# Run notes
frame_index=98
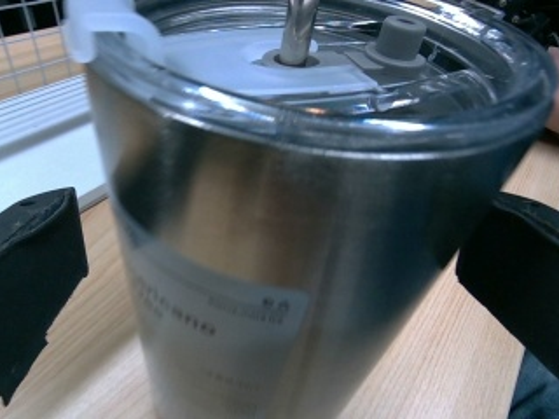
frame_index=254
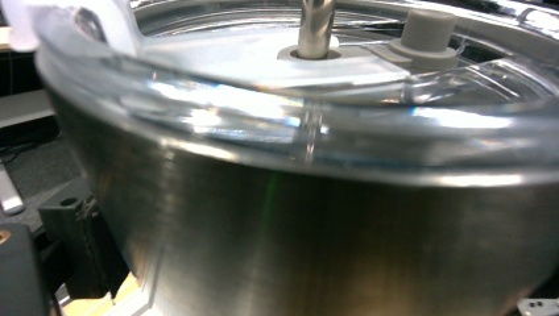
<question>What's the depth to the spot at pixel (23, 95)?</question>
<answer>1.528 meters</answer>
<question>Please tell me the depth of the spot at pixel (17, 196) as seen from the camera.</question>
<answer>1.442 meters</answer>
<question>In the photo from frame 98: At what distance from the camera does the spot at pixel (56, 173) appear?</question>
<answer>0.256 meters</answer>
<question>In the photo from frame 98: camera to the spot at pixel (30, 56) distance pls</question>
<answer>0.402 meters</answer>
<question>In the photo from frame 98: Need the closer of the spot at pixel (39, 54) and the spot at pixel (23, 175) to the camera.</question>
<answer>the spot at pixel (23, 175)</answer>
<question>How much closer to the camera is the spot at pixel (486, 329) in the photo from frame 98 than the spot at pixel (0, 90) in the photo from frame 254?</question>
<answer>1.251 meters</answer>
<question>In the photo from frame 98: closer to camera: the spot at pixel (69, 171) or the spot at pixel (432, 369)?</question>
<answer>the spot at pixel (432, 369)</answer>
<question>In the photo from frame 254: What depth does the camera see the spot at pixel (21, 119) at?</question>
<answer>1.469 meters</answer>
